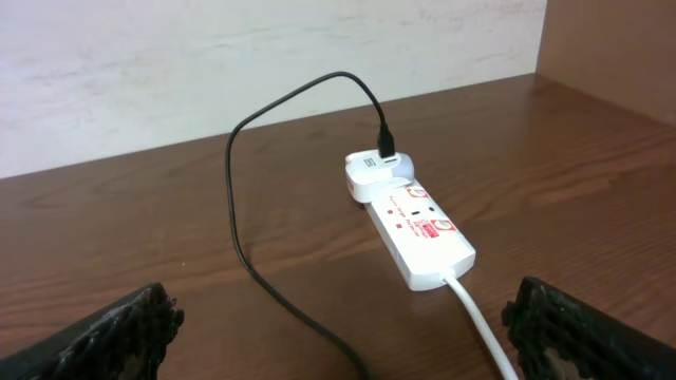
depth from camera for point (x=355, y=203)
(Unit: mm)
391 mm.
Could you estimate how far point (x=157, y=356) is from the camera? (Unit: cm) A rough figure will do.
9 cm.
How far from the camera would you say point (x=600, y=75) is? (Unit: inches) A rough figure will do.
22 in.
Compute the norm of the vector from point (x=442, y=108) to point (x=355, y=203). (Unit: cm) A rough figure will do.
30 cm.
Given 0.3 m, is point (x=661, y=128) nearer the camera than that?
No.
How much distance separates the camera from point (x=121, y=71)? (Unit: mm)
509 mm.
